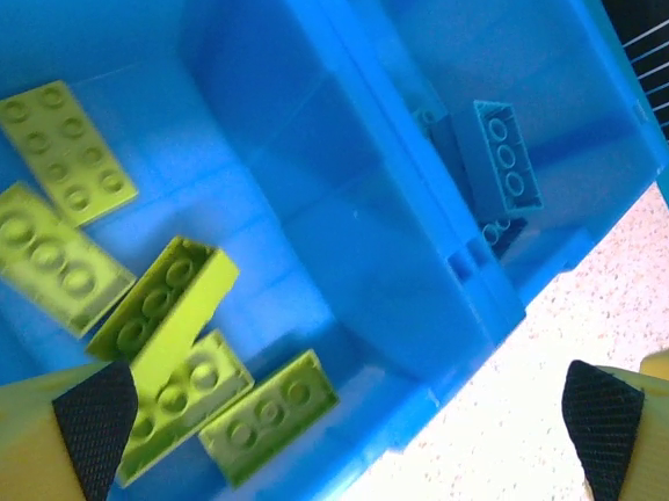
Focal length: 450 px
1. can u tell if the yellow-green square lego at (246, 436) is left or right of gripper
Left, no doubt.
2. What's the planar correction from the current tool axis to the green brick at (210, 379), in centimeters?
To line the gripper up with the green brick at (210, 379) in its own frame, it should move 6.3 cm to the left and 8.4 cm down.
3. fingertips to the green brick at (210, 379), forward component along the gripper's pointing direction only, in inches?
Something like 3.2 in.
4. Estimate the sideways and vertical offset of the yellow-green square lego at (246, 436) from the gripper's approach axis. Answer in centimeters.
It's 4.8 cm to the left and 11.1 cm down in the gripper's frame.
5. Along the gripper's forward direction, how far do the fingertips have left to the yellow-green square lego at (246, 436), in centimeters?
Still 7.2 cm.
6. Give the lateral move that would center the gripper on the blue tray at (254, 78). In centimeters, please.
My estimate is 4.2 cm to the left.
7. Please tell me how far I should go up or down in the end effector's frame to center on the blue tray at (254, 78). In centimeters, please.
The TCP, moving up or down in the gripper's frame to center on the blue tray at (254, 78), needs to go 3.9 cm up.
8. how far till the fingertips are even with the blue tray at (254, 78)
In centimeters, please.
13.5 cm more.
